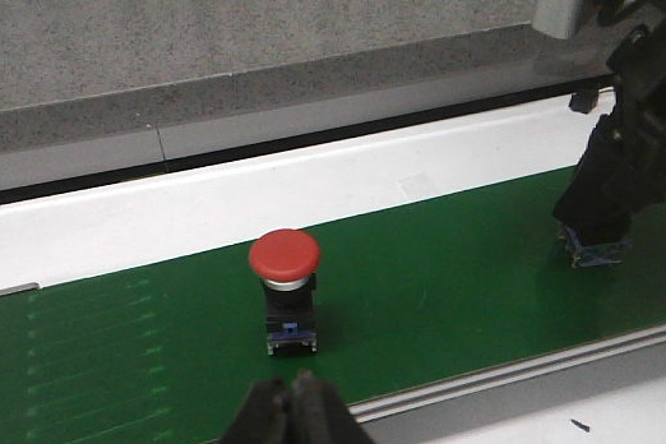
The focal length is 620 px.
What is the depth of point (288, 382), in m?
0.366
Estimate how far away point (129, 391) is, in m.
0.369
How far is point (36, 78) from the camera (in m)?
0.555
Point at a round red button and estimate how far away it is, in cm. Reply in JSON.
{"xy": [283, 255], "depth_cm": 33.0}
